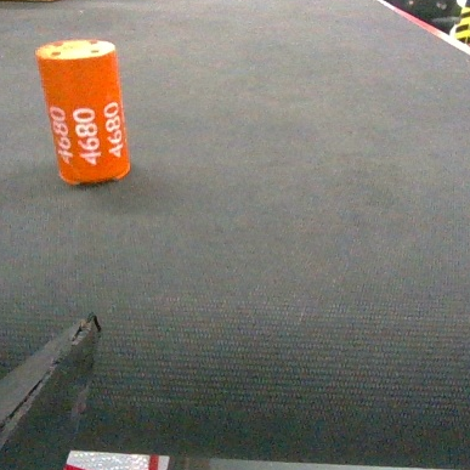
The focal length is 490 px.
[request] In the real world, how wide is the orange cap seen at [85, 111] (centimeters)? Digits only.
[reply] 4.4
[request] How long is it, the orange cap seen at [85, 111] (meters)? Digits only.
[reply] 0.088
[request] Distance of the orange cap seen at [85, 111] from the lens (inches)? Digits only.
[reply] 11.3
